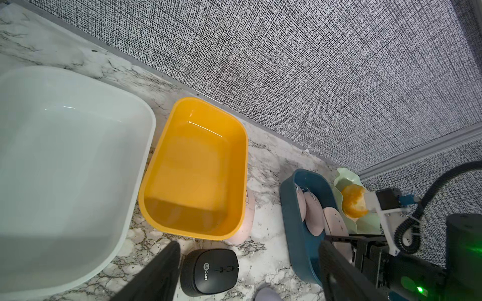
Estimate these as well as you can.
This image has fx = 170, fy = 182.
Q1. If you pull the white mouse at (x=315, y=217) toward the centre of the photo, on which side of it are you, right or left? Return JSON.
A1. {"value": "left"}

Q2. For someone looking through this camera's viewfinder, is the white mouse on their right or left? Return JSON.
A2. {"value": "right"}

